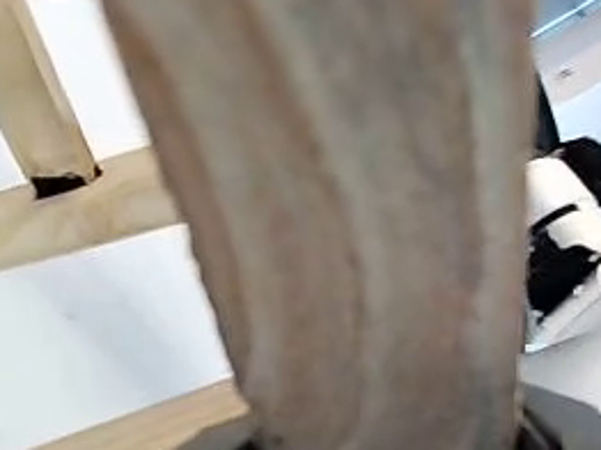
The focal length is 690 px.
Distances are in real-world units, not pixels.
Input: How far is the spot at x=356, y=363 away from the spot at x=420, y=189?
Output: Close to 1.8 cm.
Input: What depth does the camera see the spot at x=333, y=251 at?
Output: Roughly 6.4 cm from the viewpoint.
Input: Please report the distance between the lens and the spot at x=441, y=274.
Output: Depth: 6.4 cm.
